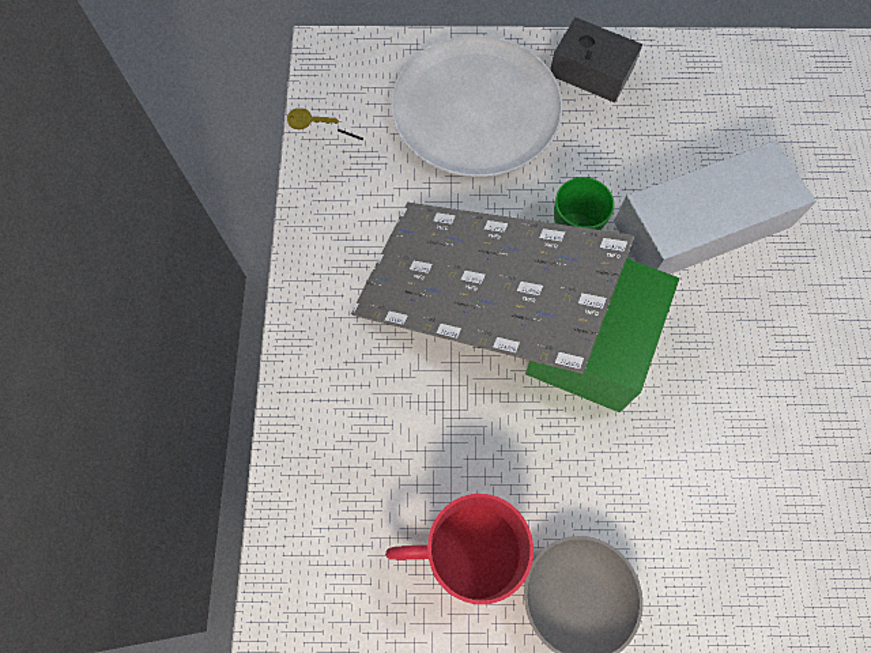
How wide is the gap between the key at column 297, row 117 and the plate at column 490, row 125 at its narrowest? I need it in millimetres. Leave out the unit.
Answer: 64
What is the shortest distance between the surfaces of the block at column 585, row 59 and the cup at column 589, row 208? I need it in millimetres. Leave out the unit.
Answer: 153
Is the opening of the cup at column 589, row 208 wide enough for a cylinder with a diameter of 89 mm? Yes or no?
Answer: no
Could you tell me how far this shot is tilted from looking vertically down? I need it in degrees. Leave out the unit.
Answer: 20
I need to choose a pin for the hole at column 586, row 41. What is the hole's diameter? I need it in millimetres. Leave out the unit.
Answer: 18
